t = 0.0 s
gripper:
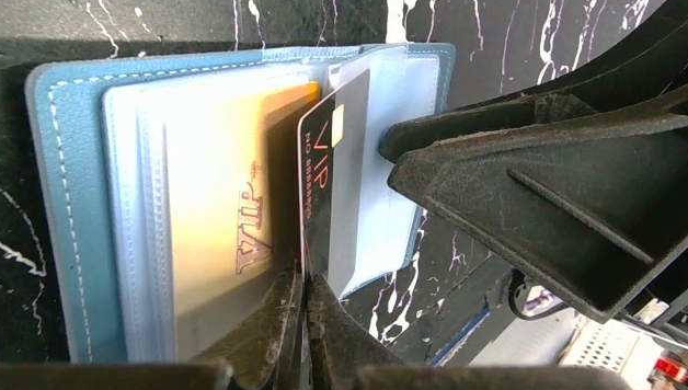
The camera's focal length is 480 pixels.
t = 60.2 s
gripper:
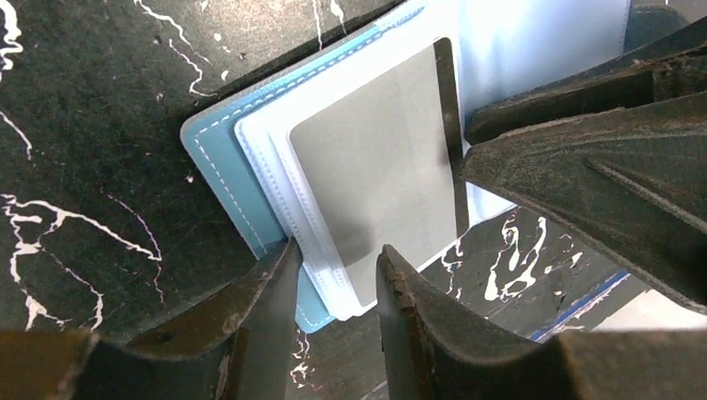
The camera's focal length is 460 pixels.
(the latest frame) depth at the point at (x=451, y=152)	6 in
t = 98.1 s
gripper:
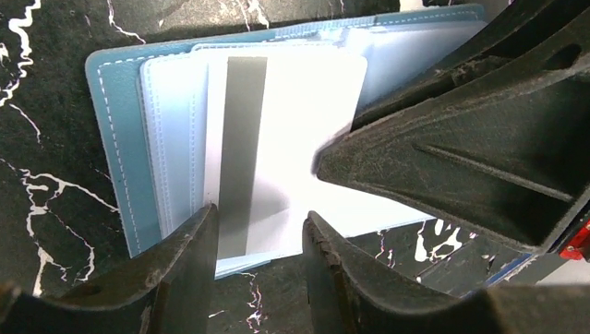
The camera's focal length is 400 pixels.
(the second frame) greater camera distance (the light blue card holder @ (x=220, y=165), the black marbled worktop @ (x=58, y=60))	the light blue card holder
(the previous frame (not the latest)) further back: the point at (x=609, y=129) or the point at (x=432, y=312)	the point at (x=609, y=129)
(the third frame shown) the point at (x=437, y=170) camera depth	6 in
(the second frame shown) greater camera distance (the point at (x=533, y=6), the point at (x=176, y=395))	the point at (x=533, y=6)
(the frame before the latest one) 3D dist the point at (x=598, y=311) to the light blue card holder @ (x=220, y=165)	14 in
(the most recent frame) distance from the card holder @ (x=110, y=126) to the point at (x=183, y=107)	1 in
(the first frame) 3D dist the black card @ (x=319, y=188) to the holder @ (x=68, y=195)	3 in
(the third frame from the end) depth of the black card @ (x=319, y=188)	6 in
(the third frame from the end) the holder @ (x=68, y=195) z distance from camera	4 in
